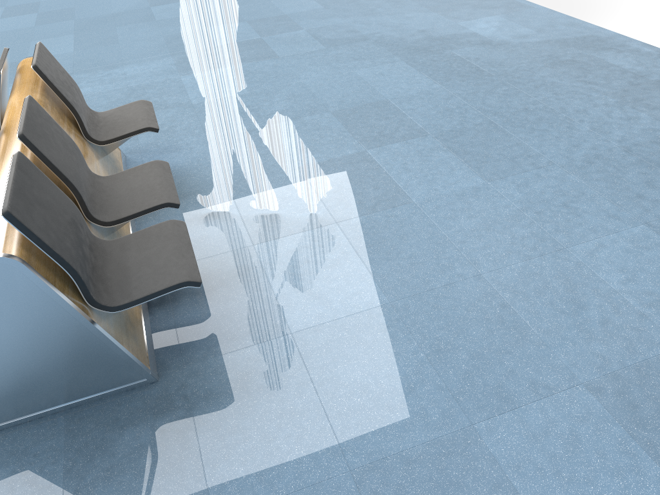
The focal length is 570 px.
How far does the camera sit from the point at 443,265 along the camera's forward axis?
290cm

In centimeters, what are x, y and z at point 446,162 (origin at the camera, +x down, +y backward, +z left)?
(-55, -373, -76)

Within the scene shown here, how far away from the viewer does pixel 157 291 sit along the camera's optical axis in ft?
7.50

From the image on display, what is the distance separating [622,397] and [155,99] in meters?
4.30

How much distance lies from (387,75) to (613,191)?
2399 mm

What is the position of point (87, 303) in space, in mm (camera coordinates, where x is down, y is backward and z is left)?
(217, -2204, 936)

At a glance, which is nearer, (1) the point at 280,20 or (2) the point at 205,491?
(2) the point at 205,491

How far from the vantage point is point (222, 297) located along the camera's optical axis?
2833 mm

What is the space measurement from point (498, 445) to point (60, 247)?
1.75 metres

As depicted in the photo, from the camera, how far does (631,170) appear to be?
3.48m

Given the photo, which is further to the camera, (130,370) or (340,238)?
(340,238)

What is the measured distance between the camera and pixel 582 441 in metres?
2.05

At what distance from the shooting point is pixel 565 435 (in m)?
2.08

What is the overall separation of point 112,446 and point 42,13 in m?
7.64

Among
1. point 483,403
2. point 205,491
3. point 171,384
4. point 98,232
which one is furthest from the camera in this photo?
point 98,232

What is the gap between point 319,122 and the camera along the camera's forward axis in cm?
437

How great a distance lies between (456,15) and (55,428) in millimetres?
5758

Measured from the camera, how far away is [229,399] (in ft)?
7.62

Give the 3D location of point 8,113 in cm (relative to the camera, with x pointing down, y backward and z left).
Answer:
(-68, -291, 164)

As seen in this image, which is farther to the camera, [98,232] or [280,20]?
[280,20]

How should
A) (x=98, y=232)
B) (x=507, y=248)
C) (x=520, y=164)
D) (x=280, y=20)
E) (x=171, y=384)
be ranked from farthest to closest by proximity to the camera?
(x=280, y=20) > (x=520, y=164) > (x=507, y=248) > (x=98, y=232) > (x=171, y=384)

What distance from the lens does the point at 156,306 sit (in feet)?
9.24

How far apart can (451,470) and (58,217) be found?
1753mm
